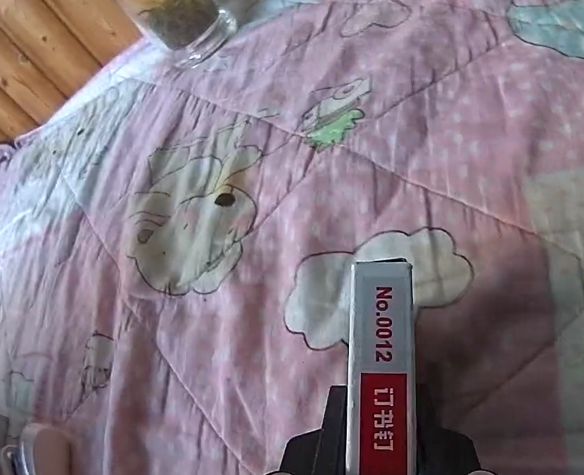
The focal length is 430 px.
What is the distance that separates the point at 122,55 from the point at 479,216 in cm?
44.7

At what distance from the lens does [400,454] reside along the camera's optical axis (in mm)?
78

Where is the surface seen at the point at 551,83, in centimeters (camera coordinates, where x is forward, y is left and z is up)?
(15.3, -10.6, 6.9)

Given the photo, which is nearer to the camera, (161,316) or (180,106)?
(161,316)

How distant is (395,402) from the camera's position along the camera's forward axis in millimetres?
84

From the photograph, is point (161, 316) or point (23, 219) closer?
point (161, 316)

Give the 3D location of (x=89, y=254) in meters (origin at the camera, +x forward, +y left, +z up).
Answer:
(0.264, 0.134, -0.007)

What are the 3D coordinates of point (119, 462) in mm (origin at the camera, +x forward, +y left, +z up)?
(159, 79, -92)

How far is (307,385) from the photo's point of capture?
0.136 m

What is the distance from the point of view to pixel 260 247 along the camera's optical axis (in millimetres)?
181

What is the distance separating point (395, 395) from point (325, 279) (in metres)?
0.073

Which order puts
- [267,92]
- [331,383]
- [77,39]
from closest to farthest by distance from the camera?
[331,383], [267,92], [77,39]

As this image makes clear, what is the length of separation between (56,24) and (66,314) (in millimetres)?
383

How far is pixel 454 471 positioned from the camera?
0.075 m

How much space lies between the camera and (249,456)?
132 mm

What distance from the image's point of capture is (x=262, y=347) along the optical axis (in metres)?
0.154

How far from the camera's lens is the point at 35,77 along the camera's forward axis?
1.619 ft

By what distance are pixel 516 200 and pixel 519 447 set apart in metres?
0.082

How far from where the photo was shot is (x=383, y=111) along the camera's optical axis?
19.0cm

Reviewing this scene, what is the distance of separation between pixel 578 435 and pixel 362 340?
65 millimetres

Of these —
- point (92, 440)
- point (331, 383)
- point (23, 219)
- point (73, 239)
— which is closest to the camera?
point (331, 383)

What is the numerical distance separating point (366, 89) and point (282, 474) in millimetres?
180

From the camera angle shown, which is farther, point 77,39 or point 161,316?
point 77,39
